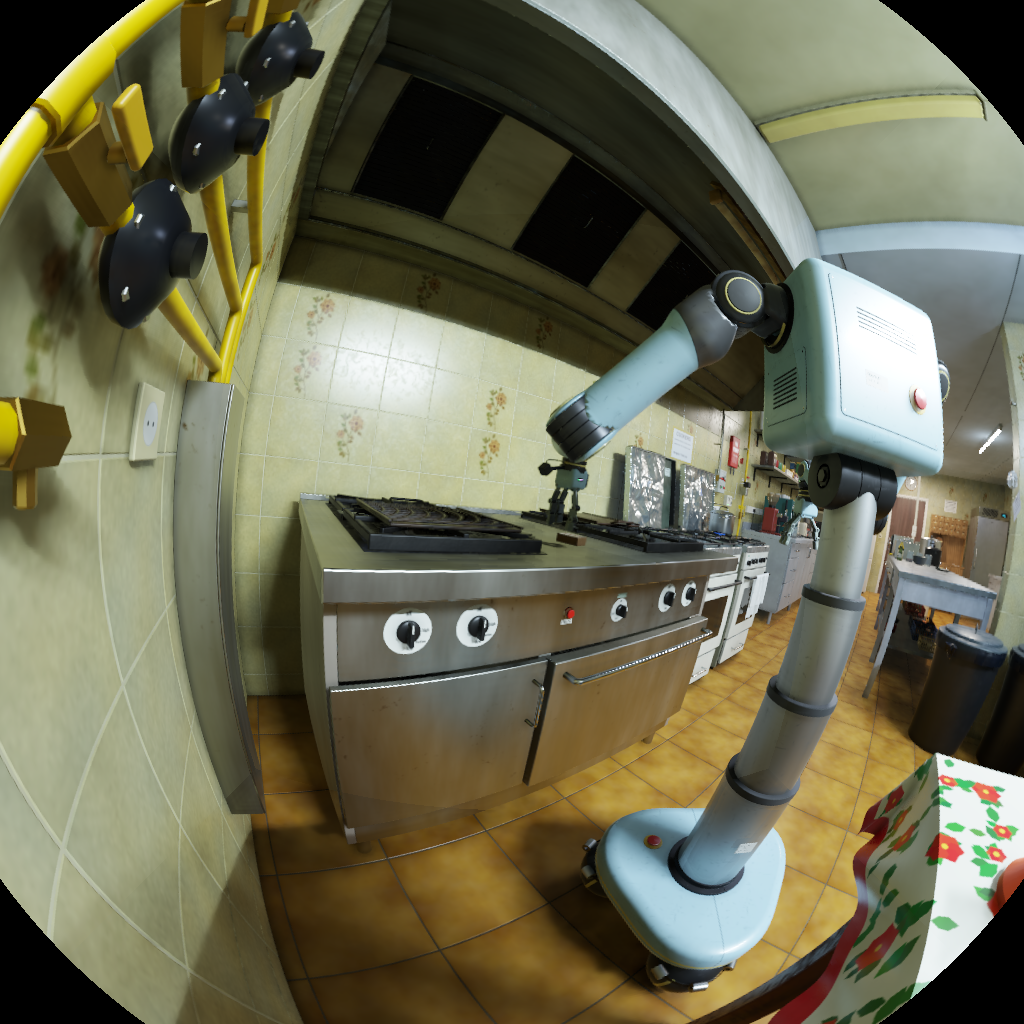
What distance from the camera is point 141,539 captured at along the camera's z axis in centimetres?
29.9

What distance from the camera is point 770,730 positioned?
459mm

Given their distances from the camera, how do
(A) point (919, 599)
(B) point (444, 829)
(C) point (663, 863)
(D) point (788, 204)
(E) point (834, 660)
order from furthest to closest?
(A) point (919, 599) → (D) point (788, 204) → (B) point (444, 829) → (C) point (663, 863) → (E) point (834, 660)

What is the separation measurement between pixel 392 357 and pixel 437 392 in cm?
24.7

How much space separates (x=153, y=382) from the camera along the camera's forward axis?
282mm

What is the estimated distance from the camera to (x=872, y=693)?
5.121 ft

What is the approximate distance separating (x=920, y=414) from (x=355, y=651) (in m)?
1.025

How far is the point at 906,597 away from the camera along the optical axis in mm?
1419

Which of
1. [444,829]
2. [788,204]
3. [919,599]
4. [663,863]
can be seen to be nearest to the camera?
[663,863]

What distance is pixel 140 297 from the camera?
0.128 m

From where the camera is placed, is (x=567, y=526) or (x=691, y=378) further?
(x=691, y=378)

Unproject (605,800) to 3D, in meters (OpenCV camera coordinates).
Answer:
(0.325, 1.004, 1.027)

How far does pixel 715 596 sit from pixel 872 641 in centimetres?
295.3

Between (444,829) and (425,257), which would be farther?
(425,257)

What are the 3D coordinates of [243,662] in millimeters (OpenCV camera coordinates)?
(-1106, 620, 1206)

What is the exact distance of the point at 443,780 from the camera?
28.95 inches

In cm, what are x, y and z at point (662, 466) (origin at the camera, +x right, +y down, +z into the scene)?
(94.8, -28.7, 225.4)

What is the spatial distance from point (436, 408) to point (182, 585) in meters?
1.258

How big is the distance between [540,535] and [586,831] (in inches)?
38.51

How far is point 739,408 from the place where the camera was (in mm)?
2762

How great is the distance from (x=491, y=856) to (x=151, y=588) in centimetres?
105.8

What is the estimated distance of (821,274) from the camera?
0.343 m

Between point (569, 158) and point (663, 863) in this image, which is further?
point (569, 158)
